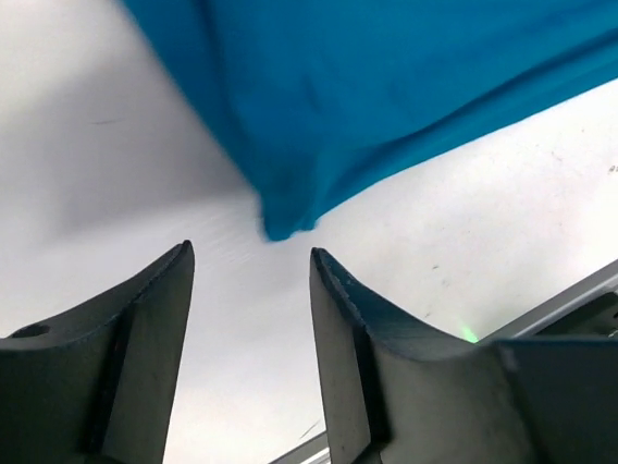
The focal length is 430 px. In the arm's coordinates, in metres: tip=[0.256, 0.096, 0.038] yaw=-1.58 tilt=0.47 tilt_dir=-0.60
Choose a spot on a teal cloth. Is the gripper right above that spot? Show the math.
Teal cloth: pixel (338, 63)
Where the gripper would land: (231, 206)
Gap right in the picture ≈ 0.041 m
Gap up in the picture ≈ 0.057 m
Picture right, in the arm's axes = (cos(yaw), sin(yaw)) = (cos(-1.58), sin(-1.58)) = (-0.009, -1.000)
Picture up, in the arm's axes = (-sin(yaw), cos(yaw)) = (1.000, -0.009)
Move = gap right * picture right + gap up * picture up = 0.041 * (-0.009, -1.000) + 0.057 * (1.000, -0.009) = (0.057, -0.042) m
Goal = tip + move = (0.256, 0.096) + (0.057, -0.042) = (0.313, 0.054) m
Length of the move = sqrt(0.057^2 + (-0.042)^2) = 0.071 m
Lined up (within 0.02 m)? 0.071 >= 0.02, so no
